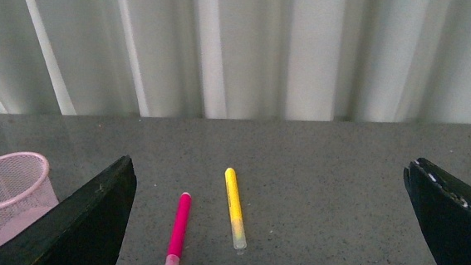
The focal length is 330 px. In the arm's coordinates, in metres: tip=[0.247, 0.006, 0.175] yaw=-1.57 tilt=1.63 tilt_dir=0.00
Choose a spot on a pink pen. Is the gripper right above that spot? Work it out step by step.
Pink pen: at (183, 207)
Going straight down, the gripper lands: below the image
Gap right in the image ≈ -0.089 m
Gap up in the image ≈ 0.250 m
Image right, in the arm's axes = (cos(yaw), sin(yaw)) = (cos(-1.57), sin(-1.57)) = (0.001, -1.000)
Image up, in the arm's axes = (-sin(yaw), cos(yaw)) = (1.000, 0.001)
Move = gap right · image right + gap up · image up = -0.089 · (0.001, -1.000) + 0.250 · (1.000, 0.001) = (0.250, 0.089) m
New position = tip + move = (0.247, 0.006) + (0.250, 0.089) = (0.497, 0.095) m
Distance to move = √(0.250² + 0.089²) = 0.265 m
Lined up (within 0.02 m)? 0.265 ≥ 0.02, so no
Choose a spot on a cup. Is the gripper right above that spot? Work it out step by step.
Cup: at (7, 190)
Going straight down, the gripper lands: below the image
Gap right in the image ≈ -0.302 m
Gap up in the image ≈ 0.229 m
Image right, in the arm's axes = (cos(yaw), sin(yaw)) = (cos(-1.57), sin(-1.57)) = (0.001, -1.000)
Image up, in the arm's axes = (-sin(yaw), cos(yaw)) = (1.000, 0.001)
Move = gap right · image right + gap up · image up = -0.302 · (0.001, -1.000) + 0.229 · (1.000, 0.001) = (0.229, 0.302) m
New position = tip + move = (0.247, 0.006) + (0.229, 0.302) = (0.476, 0.308) m
Distance to move = √(0.229² + 0.302²) = 0.379 m
Lined up (within 0.02 m)? 0.379 ≥ 0.02, so no
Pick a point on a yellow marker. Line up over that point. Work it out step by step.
Yellow marker: at (233, 200)
Going straight down, the gripper lands: below the image
Gap right in the image ≈ -0.021 m
Gap up in the image ≈ 0.256 m
Image right, in the arm's axes = (cos(yaw), sin(yaw)) = (cos(-1.57), sin(-1.57)) = (0.001, -1.000)
Image up, in the arm's axes = (-sin(yaw), cos(yaw)) = (1.000, 0.001)
Move = gap right · image right + gap up · image up = -0.021 · (0.001, -1.000) + 0.256 · (1.000, 0.001) = (0.256, 0.021) m
New position = tip + move = (0.247, 0.006) + (0.256, 0.021) = (0.503, 0.027) m
Distance to move = √(0.256² + 0.021²) = 0.257 m
Already lined up (within 0.02 m)? 0.257 ≥ 0.02, so no
